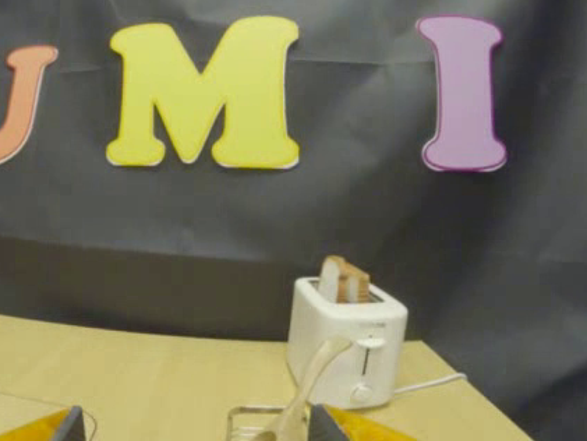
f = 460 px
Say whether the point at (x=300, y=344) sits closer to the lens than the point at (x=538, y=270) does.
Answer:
yes
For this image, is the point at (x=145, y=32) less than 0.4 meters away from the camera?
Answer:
no
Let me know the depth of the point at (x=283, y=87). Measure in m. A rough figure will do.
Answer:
0.79 meters
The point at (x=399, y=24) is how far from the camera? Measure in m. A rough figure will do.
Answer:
0.75 meters
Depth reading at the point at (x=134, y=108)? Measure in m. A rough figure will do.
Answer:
0.82 meters
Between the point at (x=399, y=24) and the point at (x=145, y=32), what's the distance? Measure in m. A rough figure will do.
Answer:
0.48 meters
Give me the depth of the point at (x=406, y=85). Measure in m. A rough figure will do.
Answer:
0.75 meters
